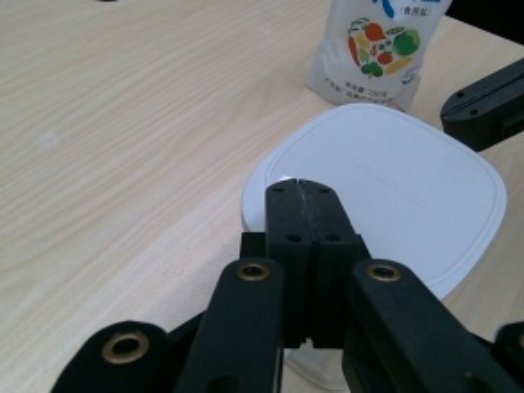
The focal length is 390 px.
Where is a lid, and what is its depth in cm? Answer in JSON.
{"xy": [380, 192], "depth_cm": 11.6}
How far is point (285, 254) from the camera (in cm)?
8.2
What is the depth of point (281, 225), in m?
0.09
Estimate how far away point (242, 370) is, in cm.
5.3
